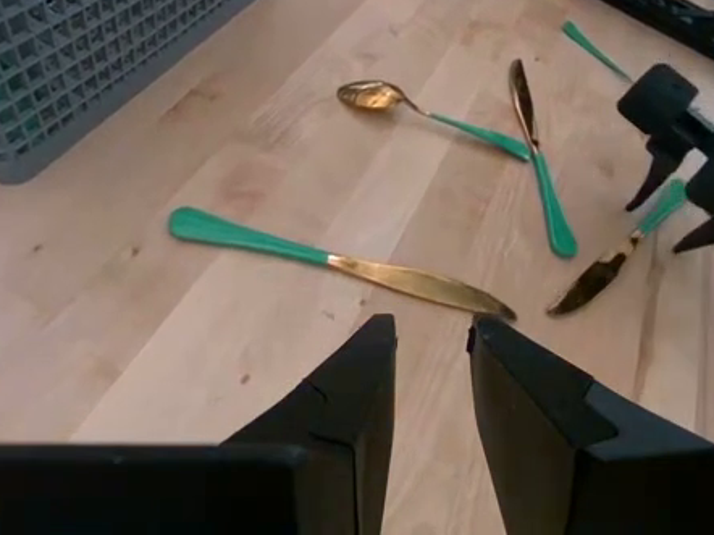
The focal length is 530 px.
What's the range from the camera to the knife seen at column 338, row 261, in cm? 33.2
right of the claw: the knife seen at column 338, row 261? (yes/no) no
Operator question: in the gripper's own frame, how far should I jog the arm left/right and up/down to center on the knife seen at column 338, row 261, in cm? 4.4 left, 6.5 down
